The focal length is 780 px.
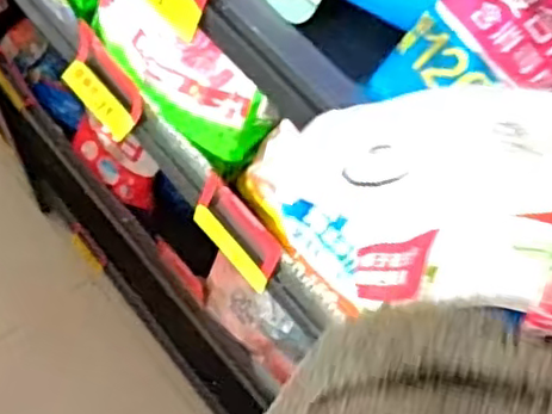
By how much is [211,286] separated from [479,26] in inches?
27.20

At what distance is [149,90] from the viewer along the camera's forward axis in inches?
27.82

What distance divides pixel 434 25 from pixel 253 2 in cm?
12.8

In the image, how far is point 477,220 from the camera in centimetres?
24.7

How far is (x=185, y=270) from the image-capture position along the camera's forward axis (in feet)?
3.396

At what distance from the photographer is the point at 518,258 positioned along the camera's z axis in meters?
0.238

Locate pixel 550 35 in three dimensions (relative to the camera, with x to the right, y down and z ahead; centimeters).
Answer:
(13.3, -8.4, 39.1)

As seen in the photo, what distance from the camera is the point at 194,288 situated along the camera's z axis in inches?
40.76

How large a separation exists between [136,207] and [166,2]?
0.626 meters

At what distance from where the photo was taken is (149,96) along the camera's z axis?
2.337ft

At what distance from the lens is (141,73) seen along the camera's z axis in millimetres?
705

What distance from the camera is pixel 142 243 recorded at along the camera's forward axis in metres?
1.107

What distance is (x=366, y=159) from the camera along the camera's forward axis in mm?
266

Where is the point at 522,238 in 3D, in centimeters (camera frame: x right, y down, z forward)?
(7.3, 0.9, 23.6)

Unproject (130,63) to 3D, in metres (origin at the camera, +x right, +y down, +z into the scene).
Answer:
(-0.136, -0.132, 0.718)
